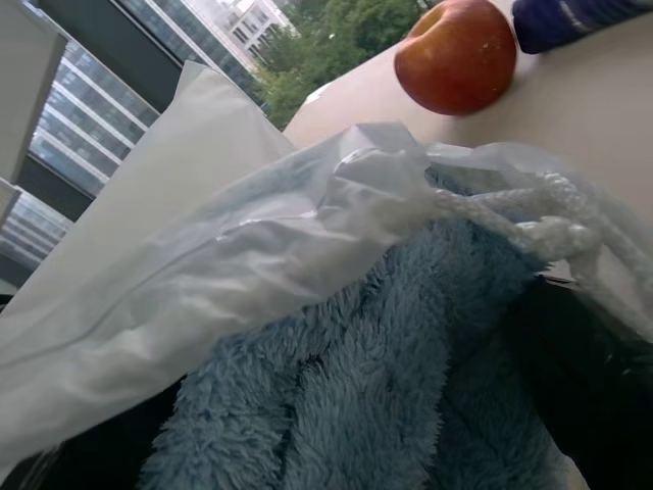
Would you say the towel located at x=356, y=378 lies more than 50 millimetres from where the camera is? Answer yes or no. yes
Estimate the distance that separates the towel located at x=356, y=378 and the point at x=492, y=253. [millimeters] A rough figure will do. Don't use digits. thirty-four millimetres
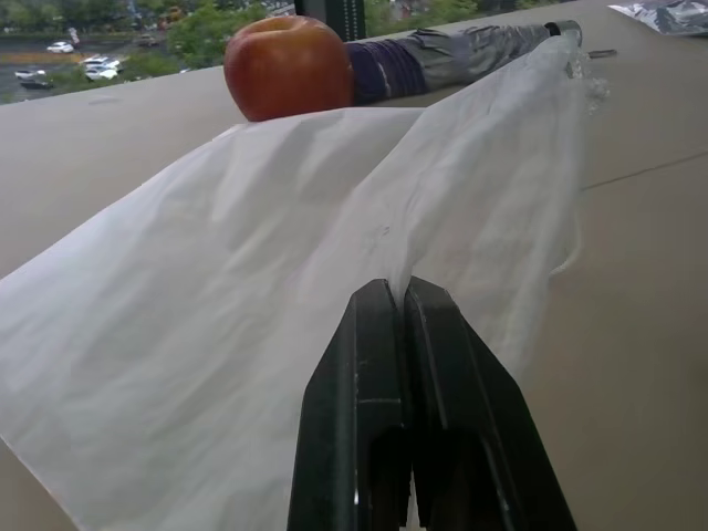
Would you say the point at x=510, y=340 lies more than 170 millimetres from where the camera is? Answer yes or no. no
Estimate the distance that separates the thin fabric located at x=278, y=288 and the point at x=214, y=208. [millimeters] A rough figure will do. Don't use digits. fifty-two millimetres
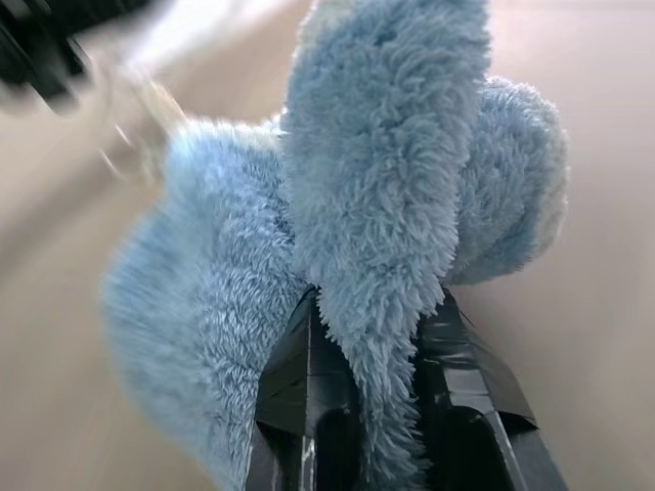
Would you say the towel located at x=380, y=154 lies more than 35 millimetres from where the camera is? Answer yes or no. yes
Estimate the distance that separates the point at x=374, y=312 and the towel located at x=380, y=154. [millimeters] A rough figure will do. Don't use digits. twenty-three millimetres
